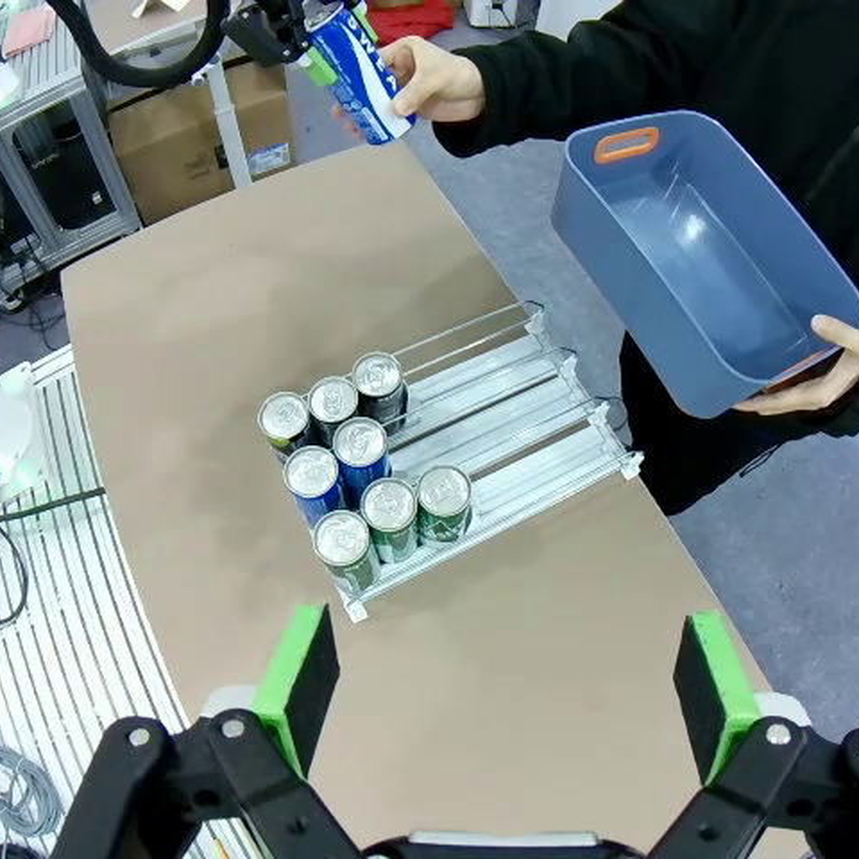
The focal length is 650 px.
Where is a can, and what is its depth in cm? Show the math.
Location: (391, 500)
Edge pixels: (366, 521), (414, 519)
Apparent size = √((414 - 366)² + (521 - 519)²) = 48 px
Real size ≈ 4.4 cm
Distance = focal length · real size / apparent size = 650 · 4.4 / 48 = 59.6 cm
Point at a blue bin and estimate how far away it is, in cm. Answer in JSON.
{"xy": [713, 269], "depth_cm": 62.2}
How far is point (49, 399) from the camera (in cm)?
87.6
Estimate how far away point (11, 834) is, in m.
0.595
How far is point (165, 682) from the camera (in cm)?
73.0
